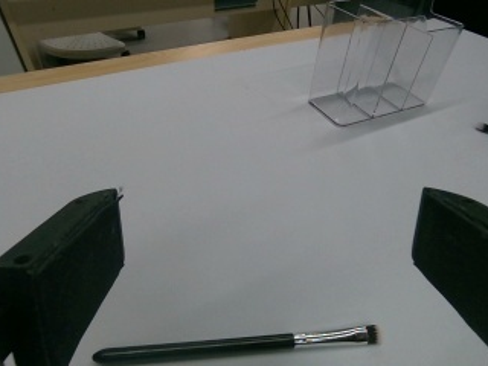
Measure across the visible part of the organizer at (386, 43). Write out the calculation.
Real size ≈ 13.2 cm
Edges: (316, 62), (446, 62)
Size in pixels = 446 - 316 = 130 px
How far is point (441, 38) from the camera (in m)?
0.304
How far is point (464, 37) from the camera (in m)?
0.542
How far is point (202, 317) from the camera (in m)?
0.184
